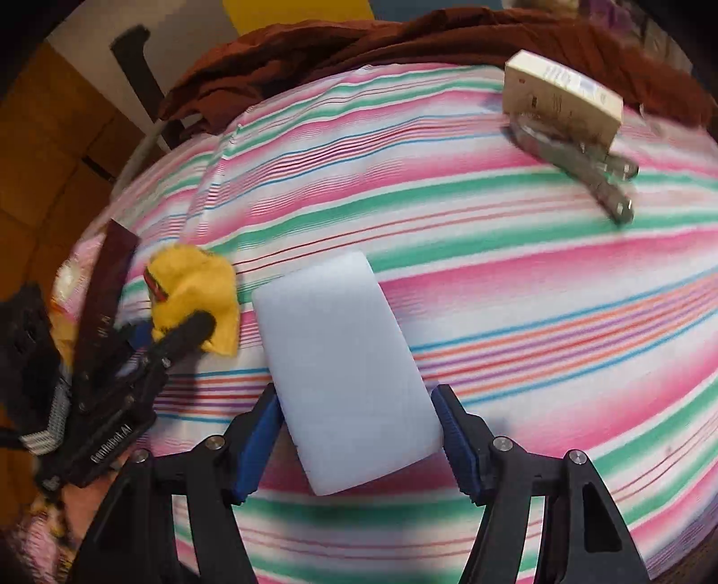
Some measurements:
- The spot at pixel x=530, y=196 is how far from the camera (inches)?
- 5.8 inches
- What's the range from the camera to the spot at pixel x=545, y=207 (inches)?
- 5.5 inches
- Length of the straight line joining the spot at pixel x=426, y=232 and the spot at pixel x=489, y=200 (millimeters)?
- 49 millimeters
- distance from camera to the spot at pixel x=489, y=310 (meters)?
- 0.136 meters
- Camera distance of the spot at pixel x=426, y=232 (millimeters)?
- 160 millimeters
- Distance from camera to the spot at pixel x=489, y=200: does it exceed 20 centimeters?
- No
